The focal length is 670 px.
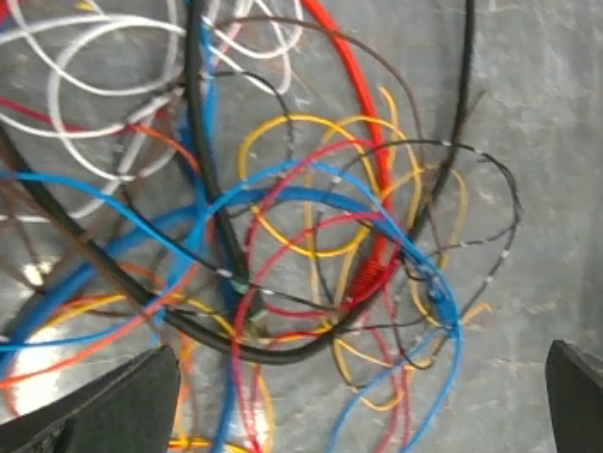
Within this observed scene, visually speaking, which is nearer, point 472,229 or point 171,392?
point 171,392

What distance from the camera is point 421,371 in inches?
15.61

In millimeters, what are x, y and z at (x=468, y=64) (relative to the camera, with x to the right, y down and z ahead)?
(100, -96, 398)

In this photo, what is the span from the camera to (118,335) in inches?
11.08

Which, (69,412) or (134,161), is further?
(134,161)

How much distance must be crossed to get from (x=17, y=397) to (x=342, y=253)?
0.167m

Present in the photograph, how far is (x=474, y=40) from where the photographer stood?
15.71 inches

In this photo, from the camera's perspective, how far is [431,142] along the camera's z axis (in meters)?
0.391

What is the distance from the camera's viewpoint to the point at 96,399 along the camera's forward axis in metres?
0.109

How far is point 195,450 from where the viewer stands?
30.4 centimetres

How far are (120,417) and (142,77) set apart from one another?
0.197 metres

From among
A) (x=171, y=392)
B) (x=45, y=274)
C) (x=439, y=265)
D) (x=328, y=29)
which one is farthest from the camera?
(x=439, y=265)

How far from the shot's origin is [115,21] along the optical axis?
10.92 inches

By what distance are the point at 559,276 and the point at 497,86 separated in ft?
0.506

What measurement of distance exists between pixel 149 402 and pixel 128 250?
0.158m

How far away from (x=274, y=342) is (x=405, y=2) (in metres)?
0.201

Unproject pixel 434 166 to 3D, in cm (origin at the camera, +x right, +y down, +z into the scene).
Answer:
(7.9, -3.5, 39.6)

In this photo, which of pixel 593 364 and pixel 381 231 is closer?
pixel 593 364

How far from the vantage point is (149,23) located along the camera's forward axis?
11.20 inches

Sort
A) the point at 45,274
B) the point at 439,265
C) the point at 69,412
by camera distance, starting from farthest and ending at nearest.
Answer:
the point at 439,265
the point at 45,274
the point at 69,412

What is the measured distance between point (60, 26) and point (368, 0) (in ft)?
0.536

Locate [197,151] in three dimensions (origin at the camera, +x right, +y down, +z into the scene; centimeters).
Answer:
(-3.8, -2.7, 25.6)

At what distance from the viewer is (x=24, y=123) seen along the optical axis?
25.8cm
